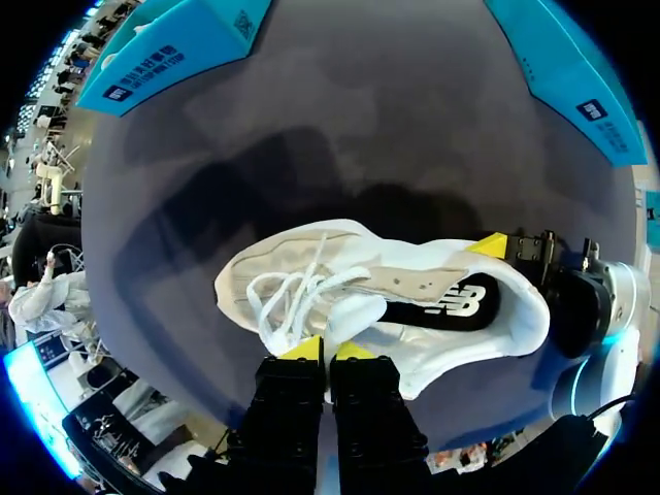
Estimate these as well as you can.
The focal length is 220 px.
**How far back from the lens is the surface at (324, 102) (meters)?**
I'd estimate 0.194 meters.

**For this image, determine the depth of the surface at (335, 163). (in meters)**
Roughly 0.204 meters.

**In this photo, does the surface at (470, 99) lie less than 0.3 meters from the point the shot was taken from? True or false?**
true

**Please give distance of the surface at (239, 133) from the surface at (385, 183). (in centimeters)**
Estimated: 17.4 centimeters.

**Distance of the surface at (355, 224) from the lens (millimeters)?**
Close to 200 millimeters.

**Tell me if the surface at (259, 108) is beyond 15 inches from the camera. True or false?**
false

